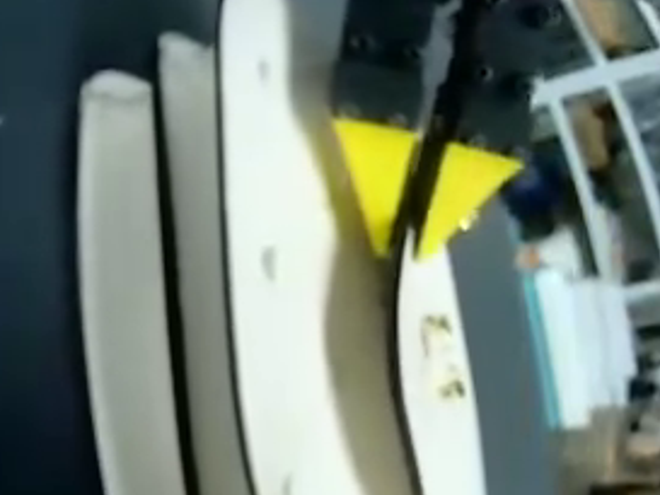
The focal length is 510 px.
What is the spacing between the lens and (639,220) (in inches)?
95.43

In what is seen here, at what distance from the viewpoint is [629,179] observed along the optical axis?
2.45 m

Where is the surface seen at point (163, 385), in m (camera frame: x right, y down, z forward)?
(-0.045, 0.036, 0.130)

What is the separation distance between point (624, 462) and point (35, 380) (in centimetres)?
511.5

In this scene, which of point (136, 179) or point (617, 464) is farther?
point (617, 464)

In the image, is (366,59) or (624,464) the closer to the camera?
(366,59)

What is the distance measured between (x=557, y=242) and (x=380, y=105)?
260.9cm

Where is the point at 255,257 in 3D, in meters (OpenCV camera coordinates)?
(-0.016, 0.002, 0.107)

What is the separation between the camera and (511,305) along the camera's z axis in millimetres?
441

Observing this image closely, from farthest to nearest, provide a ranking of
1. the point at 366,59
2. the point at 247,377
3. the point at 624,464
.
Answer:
the point at 624,464 > the point at 366,59 > the point at 247,377

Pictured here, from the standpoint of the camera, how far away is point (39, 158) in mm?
125

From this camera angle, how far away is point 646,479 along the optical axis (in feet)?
12.12

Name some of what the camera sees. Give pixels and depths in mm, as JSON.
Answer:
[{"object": "bag", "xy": [298, 392], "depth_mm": 108}]

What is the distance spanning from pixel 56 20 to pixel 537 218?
9.646 ft

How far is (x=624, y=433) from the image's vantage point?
4022mm

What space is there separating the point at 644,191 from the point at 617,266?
46.8cm

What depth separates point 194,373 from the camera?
0.430 feet

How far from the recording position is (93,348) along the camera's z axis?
0.12m
